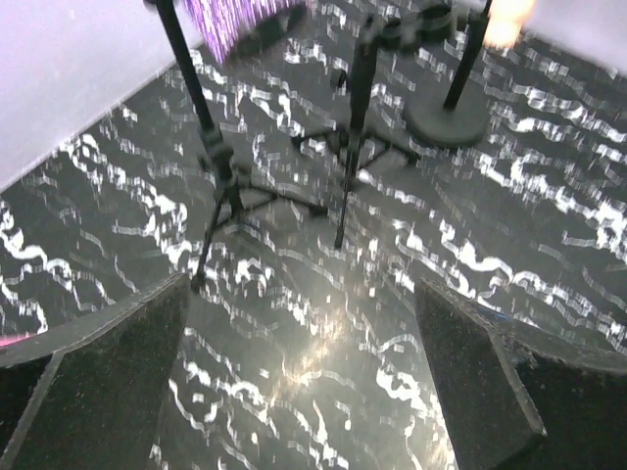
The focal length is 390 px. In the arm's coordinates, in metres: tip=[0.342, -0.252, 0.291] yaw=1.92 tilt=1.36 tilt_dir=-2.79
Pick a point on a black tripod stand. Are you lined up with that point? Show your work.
Black tripod stand: at (231, 175)
Going straight down, the gripper lands at: (304, 380)
Gap right in the image ≈ -0.073 m
Gap up in the image ≈ 0.180 m
Image right, in the arm's axes = (cos(yaw), sin(yaw)) = (cos(1.92), sin(1.92)) = (-0.342, 0.940)
Image up, in the arm's axes = (-sin(yaw), cos(yaw)) = (-0.940, -0.342)
Move = gap right × image right + gap up × image up = -0.073 × (-0.342, 0.940) + 0.180 × (-0.940, -0.342) = (-0.144, -0.130) m
New position = tip + move = (0.342, -0.252) + (-0.144, -0.130) = (0.198, -0.382) m
Distance to move = √((-0.144)² + (-0.130)²) = 0.194 m
Lined up (within 0.02 m)? 0.194 ≥ 0.02, so no
